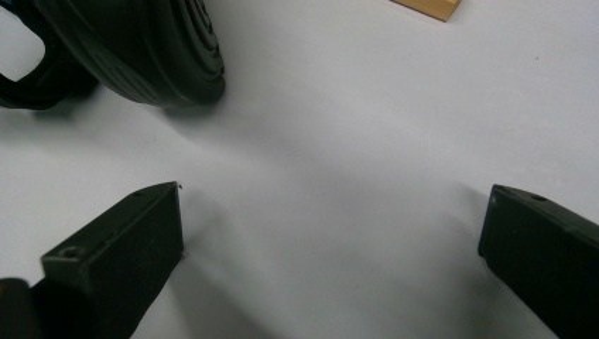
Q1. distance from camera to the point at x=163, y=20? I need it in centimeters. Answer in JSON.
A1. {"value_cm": 8.6}

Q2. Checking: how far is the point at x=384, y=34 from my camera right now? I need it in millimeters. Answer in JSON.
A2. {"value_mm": 151}

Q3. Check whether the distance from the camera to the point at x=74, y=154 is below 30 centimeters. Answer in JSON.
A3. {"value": true}

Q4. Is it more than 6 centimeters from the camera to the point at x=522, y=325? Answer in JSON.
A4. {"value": true}

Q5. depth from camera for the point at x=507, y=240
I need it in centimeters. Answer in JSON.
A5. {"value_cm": 8.1}

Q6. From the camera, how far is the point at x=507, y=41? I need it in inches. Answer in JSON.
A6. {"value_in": 5.8}

